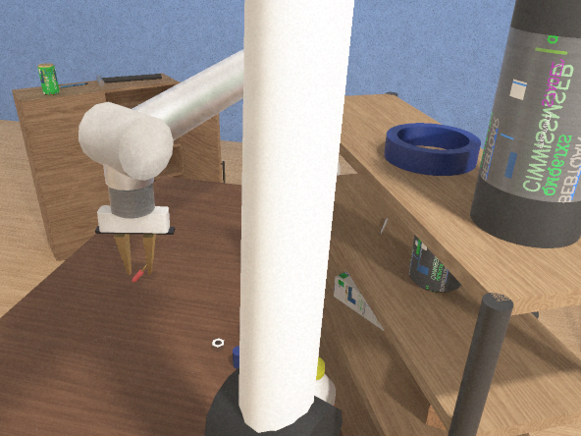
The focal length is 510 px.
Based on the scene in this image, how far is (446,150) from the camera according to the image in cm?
52.1

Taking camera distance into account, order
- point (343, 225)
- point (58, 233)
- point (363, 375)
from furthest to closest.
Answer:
point (58, 233) → point (343, 225) → point (363, 375)

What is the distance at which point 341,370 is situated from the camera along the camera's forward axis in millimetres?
821

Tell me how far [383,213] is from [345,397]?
28.4cm

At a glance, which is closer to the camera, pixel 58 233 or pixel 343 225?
pixel 343 225

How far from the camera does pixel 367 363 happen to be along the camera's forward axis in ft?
2.143

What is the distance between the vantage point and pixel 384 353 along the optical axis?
2.203 ft

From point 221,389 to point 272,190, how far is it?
0.789 ft

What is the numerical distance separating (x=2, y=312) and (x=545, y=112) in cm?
227.6

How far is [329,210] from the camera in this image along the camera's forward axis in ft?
1.291

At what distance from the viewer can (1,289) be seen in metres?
2.254

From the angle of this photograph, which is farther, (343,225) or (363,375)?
(343,225)

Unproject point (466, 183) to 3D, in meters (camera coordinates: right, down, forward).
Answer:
(0.174, -0.034, 0.510)

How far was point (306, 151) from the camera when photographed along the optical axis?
354 millimetres

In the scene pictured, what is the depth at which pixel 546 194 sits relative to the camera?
382mm

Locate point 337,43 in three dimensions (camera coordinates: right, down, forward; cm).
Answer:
(3.0, -11.2, 33.2)

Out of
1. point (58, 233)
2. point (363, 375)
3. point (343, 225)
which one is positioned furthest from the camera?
point (58, 233)

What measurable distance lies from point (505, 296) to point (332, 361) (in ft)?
1.742

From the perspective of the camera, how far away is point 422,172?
526 millimetres

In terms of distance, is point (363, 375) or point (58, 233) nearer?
point (363, 375)

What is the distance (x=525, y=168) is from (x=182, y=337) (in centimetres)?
68.3

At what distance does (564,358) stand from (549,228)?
6.44 inches

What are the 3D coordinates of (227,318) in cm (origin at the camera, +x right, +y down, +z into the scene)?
(-11.8, 18.7, 95.0)
